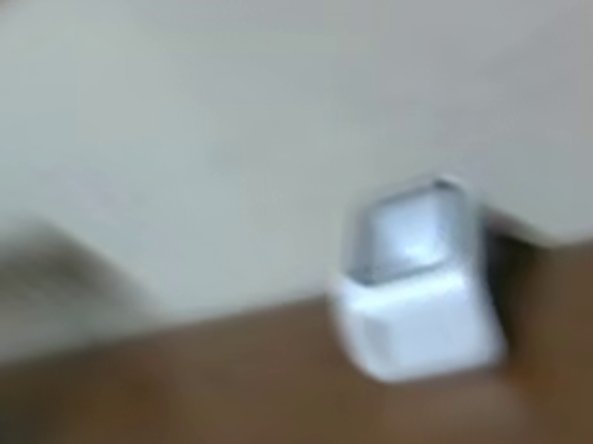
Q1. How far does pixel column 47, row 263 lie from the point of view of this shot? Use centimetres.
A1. Somewhere near 83.3 centimetres.

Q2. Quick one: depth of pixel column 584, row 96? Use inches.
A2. 22.7 inches or so.

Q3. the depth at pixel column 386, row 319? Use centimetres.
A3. Roughly 53.2 centimetres from the viewpoint.

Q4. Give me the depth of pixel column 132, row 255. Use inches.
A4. About 30.8 inches.

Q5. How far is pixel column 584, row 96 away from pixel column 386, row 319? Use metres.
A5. About 0.194 metres apart.

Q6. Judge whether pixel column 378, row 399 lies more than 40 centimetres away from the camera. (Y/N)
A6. Y

